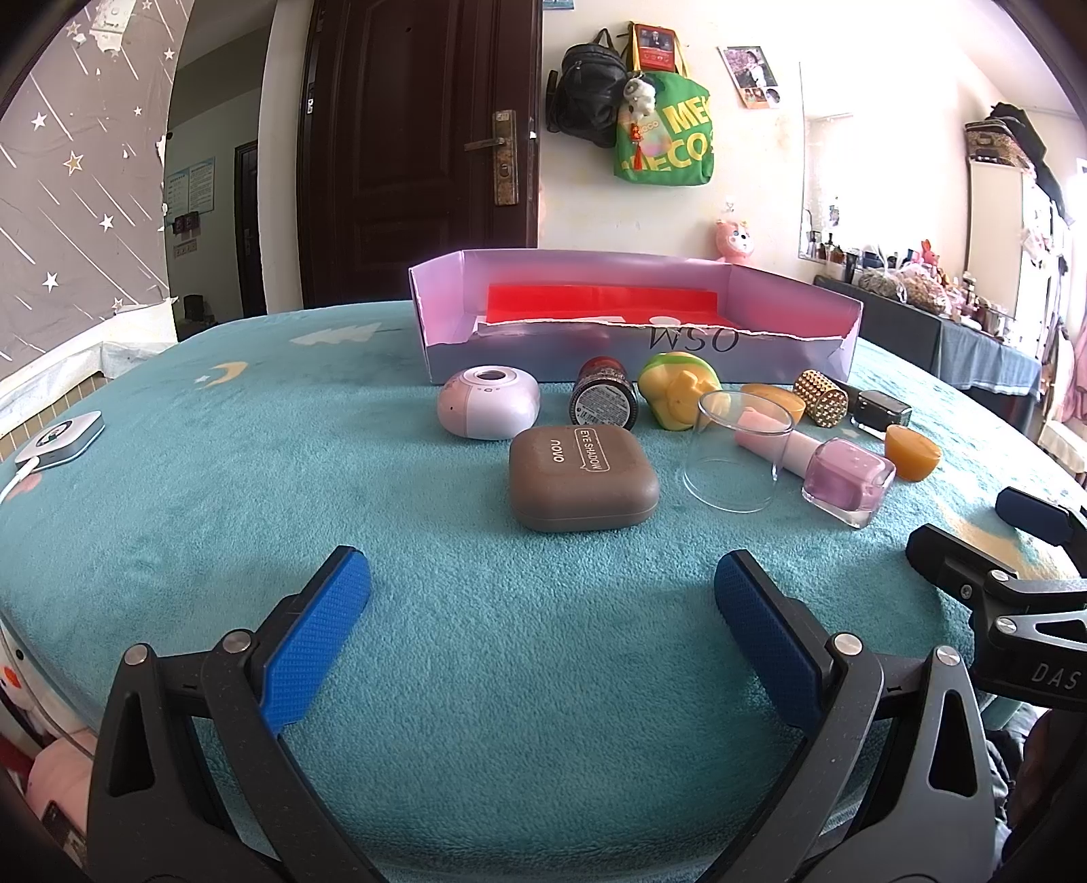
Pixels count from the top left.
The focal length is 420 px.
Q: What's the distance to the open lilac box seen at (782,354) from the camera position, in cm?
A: 24 centimeters
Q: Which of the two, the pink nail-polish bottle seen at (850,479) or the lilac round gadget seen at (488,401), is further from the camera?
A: The lilac round gadget
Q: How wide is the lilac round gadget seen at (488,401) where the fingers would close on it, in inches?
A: 2 inches
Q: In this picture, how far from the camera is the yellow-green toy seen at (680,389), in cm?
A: 17 centimeters
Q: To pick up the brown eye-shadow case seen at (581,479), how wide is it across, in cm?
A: 5 centimeters
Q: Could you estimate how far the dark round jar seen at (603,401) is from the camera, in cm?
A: 18 centimeters
